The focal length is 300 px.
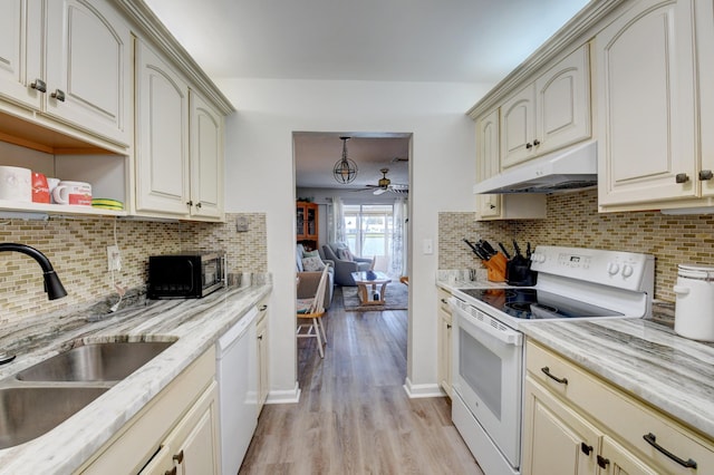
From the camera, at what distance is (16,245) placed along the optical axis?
794 mm

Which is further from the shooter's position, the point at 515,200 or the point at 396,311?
the point at 396,311

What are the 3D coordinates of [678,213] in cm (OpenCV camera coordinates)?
(118, -9, 108)

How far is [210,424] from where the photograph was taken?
3.82 feet

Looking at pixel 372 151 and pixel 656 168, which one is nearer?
pixel 656 168

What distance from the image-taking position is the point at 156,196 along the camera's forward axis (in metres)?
1.34

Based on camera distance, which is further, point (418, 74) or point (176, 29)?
point (418, 74)

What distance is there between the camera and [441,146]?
7.43ft

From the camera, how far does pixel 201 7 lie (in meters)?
1.49

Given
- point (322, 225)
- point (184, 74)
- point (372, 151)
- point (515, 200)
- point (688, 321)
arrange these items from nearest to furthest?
1. point (688, 321)
2. point (184, 74)
3. point (515, 200)
4. point (372, 151)
5. point (322, 225)

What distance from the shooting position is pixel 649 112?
3.38ft

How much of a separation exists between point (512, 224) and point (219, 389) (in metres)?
2.24

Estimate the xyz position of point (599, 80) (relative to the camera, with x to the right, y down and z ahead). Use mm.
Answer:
(1016, -656, 1236)

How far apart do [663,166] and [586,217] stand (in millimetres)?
784

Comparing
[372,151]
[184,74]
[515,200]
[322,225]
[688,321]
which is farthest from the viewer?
[322,225]

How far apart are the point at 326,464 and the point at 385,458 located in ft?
1.09

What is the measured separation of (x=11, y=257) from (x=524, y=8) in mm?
2474

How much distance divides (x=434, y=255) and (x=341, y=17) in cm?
164

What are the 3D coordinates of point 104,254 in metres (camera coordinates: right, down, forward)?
(-1.25, 0.09, 1.46)

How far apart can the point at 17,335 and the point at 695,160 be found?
228 cm

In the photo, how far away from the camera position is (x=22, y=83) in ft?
2.55

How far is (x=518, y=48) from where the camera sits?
1861mm

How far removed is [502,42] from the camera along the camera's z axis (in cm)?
180
